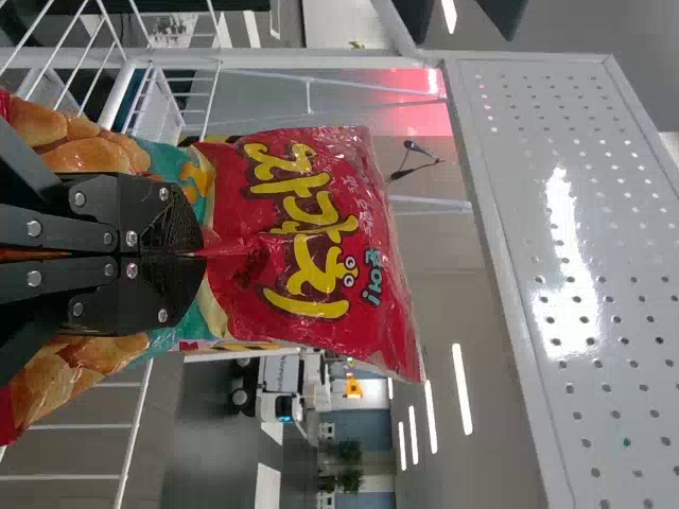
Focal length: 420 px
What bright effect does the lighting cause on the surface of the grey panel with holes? A glossy white reflection
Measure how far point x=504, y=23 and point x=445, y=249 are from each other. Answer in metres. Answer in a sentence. The estimated distance from point x=445, y=249 to point x=504, y=23 is 0.884 meters.
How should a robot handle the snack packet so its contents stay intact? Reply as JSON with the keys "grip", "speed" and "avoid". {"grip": "gentle but secure", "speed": "slow", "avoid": "squeezing hard, puncturing or dropping the bag"}
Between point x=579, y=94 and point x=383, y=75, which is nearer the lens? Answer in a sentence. From the camera's viewpoint, the closer of point x=383, y=75 and point x=579, y=94 is point x=579, y=94.
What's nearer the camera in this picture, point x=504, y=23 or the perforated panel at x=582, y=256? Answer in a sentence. From the camera's viewpoint, the closer of point x=504, y=23 and the perforated panel at x=582, y=256 is the perforated panel at x=582, y=256.
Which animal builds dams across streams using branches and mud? The beaver builds dams from branches and mud.
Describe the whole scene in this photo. A black gripper is holding a shiny snack bag with large yellow Korean lettering in front of white wire racks. A grey panel full of small holes runs down the right side. The view is turned sideways, with a large indoor space and strip lights in the background.
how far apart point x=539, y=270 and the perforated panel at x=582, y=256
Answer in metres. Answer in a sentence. The distance separating point x=539, y=270 and the perforated panel at x=582, y=256 is roughly 0.041 meters.
